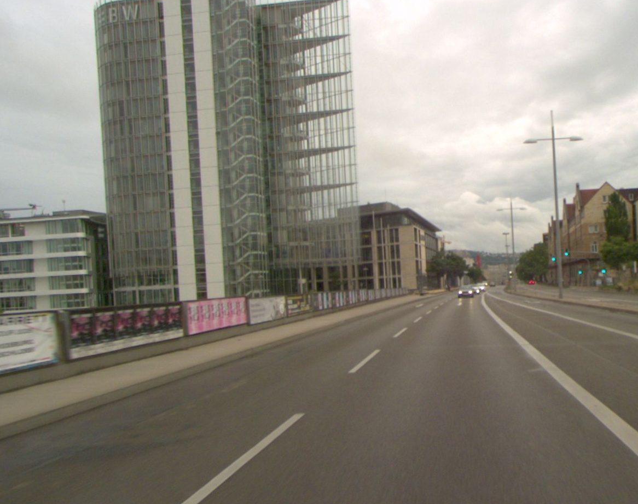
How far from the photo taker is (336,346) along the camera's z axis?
1431cm

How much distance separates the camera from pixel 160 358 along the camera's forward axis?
502 inches

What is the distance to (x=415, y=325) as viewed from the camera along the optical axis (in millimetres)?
19307

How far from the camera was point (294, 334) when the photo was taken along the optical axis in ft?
57.3

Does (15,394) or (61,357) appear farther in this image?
(61,357)

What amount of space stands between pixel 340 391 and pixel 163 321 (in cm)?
617

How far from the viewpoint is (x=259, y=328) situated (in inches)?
731

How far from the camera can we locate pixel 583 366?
26.5 feet

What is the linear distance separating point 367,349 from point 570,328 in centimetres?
655

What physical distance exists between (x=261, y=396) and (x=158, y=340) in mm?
5134

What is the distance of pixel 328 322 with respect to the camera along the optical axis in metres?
22.0

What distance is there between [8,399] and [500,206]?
69.6 m

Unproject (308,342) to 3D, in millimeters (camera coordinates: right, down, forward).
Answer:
(-115, 2831, 15913)

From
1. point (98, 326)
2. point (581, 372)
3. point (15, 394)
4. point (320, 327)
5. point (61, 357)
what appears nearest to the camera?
point (581, 372)

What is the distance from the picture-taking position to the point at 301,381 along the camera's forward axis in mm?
9379

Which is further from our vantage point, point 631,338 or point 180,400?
point 631,338

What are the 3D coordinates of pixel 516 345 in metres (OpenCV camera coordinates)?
(4.88, 2.29, 11.36)

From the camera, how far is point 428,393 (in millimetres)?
7433

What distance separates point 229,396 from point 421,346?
596 cm

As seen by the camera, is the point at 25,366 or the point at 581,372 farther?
the point at 25,366

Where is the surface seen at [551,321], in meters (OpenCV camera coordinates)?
(8.58, 2.54, 16.77)

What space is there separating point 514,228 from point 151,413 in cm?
6959

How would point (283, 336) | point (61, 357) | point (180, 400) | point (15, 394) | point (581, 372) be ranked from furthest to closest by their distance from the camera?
point (283, 336) > point (61, 357) > point (15, 394) > point (180, 400) > point (581, 372)
